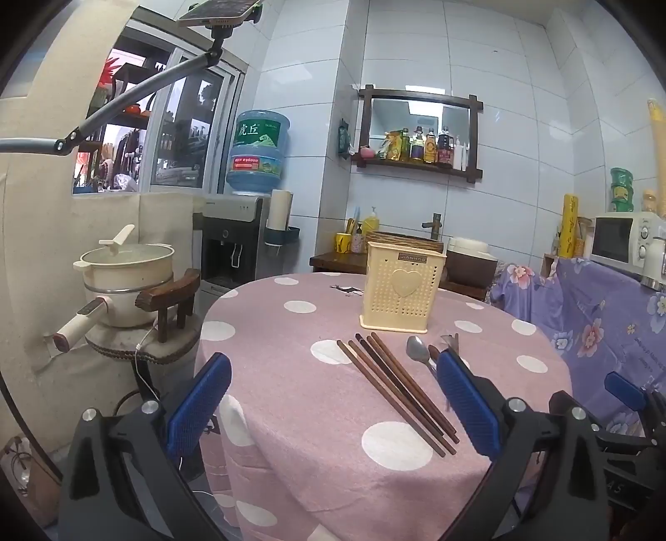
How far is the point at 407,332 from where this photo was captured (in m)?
0.467

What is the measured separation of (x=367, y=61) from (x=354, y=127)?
57.2 cm

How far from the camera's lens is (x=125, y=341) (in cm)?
43.9

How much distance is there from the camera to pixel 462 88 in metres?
1.103

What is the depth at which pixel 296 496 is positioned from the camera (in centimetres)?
18.0

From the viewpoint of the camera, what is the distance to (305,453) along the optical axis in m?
0.187

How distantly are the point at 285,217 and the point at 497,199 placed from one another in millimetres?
1185

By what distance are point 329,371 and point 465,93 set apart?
170.9 centimetres

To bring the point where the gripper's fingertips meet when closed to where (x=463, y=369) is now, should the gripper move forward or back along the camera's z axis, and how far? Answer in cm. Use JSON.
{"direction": "back", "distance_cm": 4.4}

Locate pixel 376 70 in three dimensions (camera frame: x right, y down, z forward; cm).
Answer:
(28.3, -138.6, 125.3)

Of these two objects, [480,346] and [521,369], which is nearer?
[521,369]

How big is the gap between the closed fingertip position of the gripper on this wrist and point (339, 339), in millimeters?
292

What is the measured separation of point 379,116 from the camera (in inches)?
52.74

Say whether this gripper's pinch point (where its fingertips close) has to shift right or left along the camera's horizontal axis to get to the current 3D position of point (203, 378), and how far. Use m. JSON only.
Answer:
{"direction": "left", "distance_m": 0.049}

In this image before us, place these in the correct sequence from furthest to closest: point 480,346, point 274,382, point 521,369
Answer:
1. point 480,346
2. point 521,369
3. point 274,382

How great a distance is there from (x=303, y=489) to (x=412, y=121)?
167.3 centimetres

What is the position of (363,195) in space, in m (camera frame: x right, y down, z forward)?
(0.178, -0.509, 1.479)

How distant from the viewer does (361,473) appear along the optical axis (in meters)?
0.171

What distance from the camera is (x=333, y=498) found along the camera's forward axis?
165 mm

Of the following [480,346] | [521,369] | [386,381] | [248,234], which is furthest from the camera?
[248,234]

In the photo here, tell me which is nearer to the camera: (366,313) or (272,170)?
(366,313)

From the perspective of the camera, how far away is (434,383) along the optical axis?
307 millimetres

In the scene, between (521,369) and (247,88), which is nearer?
(521,369)

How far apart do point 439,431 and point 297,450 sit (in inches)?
5.74

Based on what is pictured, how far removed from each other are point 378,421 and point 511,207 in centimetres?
149.1

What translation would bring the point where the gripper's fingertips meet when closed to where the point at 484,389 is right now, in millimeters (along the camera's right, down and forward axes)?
(54, 4, -57)

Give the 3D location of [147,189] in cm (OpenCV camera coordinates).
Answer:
(-74.5, -36.3, 77.6)
